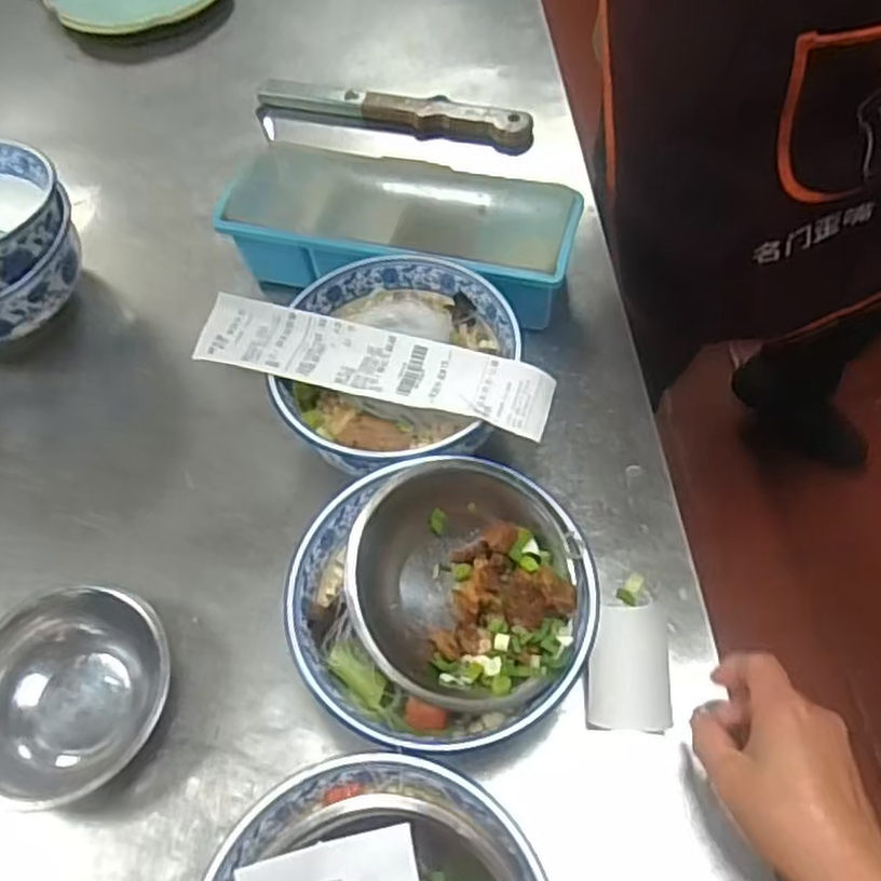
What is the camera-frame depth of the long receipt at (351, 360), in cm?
53.3
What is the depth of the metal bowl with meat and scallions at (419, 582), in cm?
43.7
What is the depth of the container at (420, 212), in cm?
65.0
